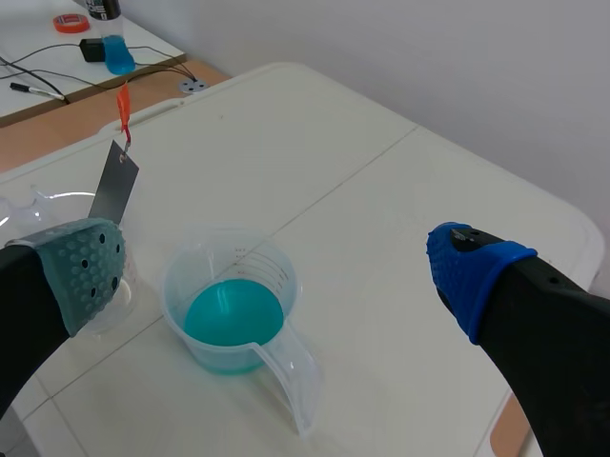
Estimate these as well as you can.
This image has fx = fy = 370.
From the viewpoint of this photo, pixel column 317, row 267 is 374 millimetres away.
For pixel column 252, row 134 versus pixel column 178, row 218, the deeper object is pixel column 252, row 134.
The distance from the camera to pixel column 71, row 161 comes out to 431 millimetres.
Pixel column 328, row 155 sits 485 millimetres from the camera.
From where the picture was taken, pixel column 496, row 89 is about 572 millimetres away.
Pixel column 178, row 218 and pixel column 531, row 95 are 521 millimetres apart.
The actual distance between pixel column 496, row 89 and pixel column 328, row 155 is close to 303 millimetres.
